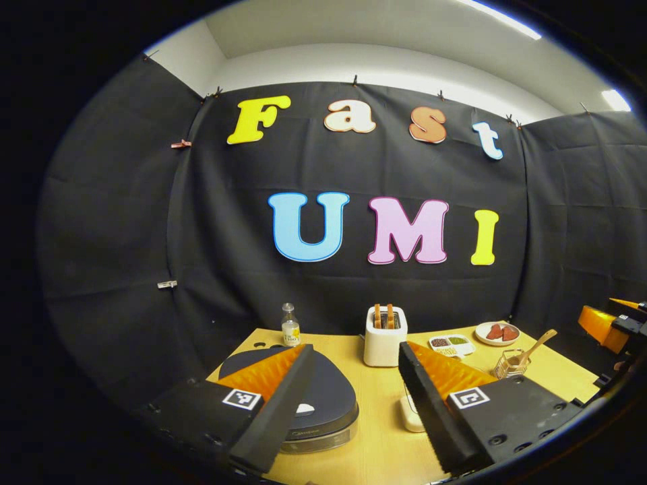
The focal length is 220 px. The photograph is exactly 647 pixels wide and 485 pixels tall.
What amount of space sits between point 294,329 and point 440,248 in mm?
699

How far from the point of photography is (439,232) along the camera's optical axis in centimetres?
82.6

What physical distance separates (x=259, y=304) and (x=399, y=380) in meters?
0.66

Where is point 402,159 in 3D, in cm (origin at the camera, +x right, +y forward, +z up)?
(33.2, 82.8, 41.7)

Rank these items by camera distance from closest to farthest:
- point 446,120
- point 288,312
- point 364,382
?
point 364,382 < point 288,312 < point 446,120

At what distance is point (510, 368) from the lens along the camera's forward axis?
29.7cm

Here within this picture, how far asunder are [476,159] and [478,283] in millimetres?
705

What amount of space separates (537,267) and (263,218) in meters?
1.39

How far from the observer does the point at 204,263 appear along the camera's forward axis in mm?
908

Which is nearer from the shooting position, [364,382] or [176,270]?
[364,382]

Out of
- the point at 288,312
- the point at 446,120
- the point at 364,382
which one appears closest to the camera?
the point at 364,382

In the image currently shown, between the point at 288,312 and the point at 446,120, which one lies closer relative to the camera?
the point at 288,312

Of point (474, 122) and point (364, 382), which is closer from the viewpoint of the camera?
point (364, 382)

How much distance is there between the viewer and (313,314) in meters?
0.88

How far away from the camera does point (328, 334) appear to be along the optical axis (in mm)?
872

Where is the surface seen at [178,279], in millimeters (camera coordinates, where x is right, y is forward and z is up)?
(-720, 870, -198)

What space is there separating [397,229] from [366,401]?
0.72 metres

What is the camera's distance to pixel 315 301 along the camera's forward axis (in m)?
0.88

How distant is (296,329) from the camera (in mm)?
705

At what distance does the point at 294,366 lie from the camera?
0.355 ft

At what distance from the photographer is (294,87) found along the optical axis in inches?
34.22

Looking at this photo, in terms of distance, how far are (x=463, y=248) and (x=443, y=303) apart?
0.30 m

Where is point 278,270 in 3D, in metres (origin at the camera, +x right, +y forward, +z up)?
(-0.191, 0.889, -0.132)
